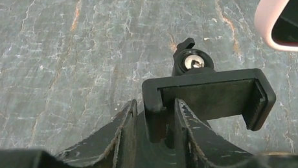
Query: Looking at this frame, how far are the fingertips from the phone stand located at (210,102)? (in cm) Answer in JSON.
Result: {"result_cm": 3.3}
